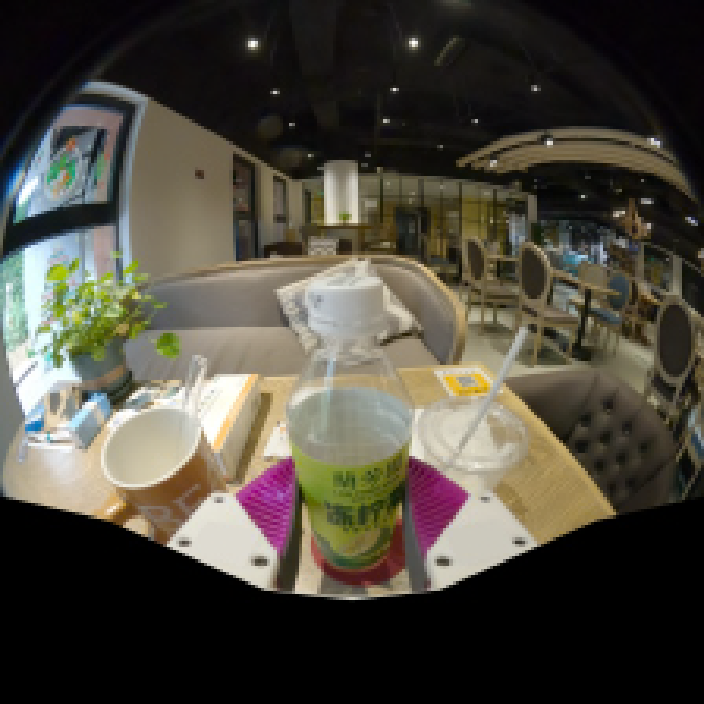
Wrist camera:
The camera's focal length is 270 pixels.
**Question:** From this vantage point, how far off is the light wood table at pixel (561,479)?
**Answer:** That's 22.5 centimeters.

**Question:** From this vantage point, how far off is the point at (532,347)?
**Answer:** That's 228.9 centimeters.

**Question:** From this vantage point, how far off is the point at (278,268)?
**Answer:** That's 129.9 centimeters.

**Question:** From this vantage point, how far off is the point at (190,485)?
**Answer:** That's 12.8 centimeters.

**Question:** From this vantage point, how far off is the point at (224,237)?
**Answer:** That's 279.5 centimeters.

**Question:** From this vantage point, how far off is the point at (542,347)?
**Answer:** That's 228.4 centimeters.

